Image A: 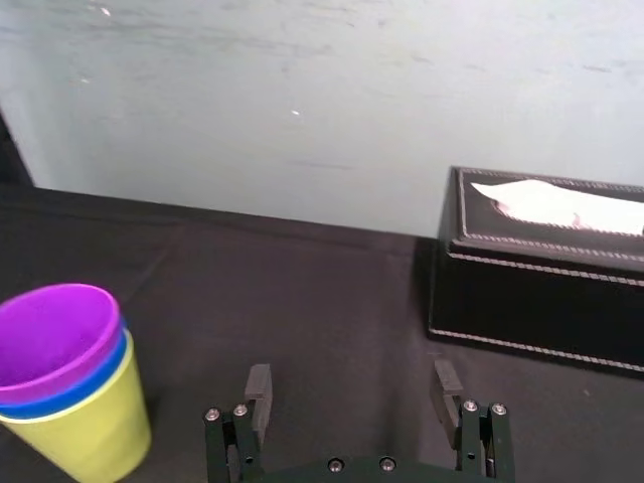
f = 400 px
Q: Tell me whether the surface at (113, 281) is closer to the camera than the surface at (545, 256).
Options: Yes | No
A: No
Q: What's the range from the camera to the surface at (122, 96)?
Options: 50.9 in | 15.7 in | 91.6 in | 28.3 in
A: 28.3 in
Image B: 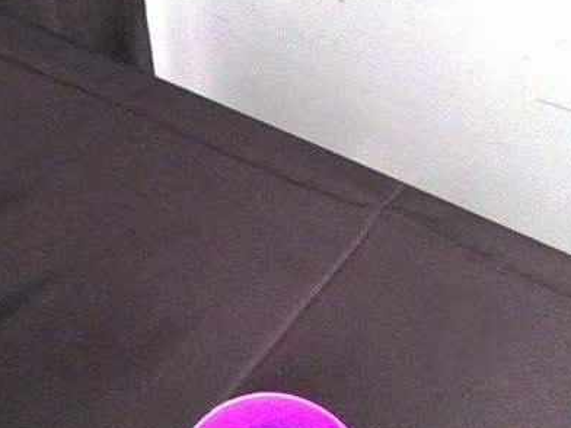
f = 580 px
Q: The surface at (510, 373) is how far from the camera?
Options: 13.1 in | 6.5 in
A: 13.1 in
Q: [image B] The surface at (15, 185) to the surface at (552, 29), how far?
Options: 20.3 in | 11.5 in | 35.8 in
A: 20.3 in
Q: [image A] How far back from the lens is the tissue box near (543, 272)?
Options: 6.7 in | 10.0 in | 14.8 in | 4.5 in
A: 10.0 in
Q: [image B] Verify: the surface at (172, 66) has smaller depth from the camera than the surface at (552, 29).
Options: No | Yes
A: No
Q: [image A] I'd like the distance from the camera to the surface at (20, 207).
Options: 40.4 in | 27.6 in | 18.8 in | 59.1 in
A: 18.8 in
